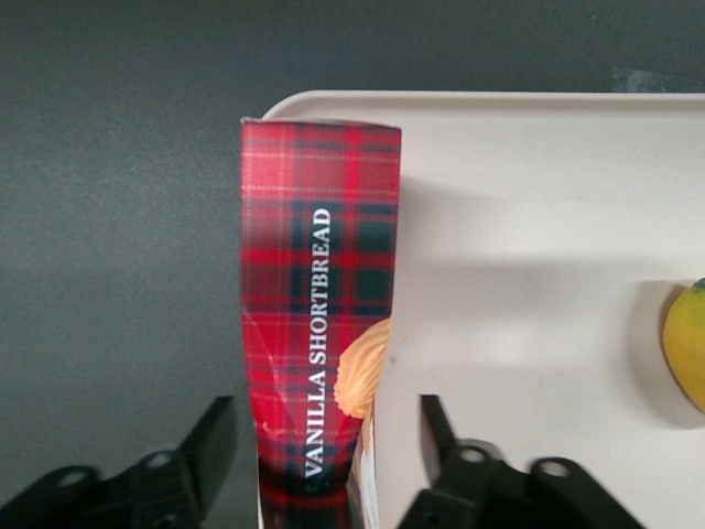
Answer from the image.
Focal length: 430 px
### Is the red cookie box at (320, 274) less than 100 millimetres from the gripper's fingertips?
yep

